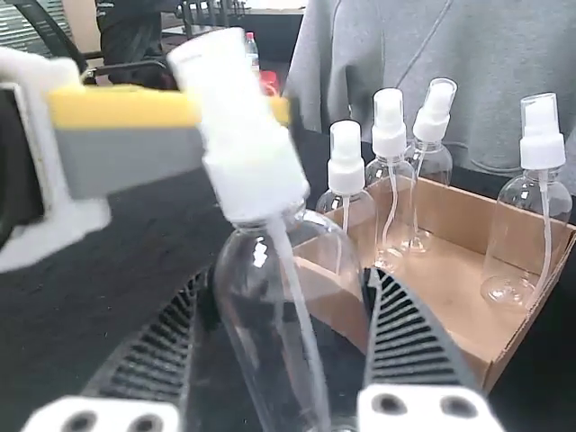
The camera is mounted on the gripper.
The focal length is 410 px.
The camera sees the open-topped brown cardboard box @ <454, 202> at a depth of 34.7 centimetres.
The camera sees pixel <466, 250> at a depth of 35.4 centimetres.
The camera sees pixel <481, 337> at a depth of 27.8 centimetres.
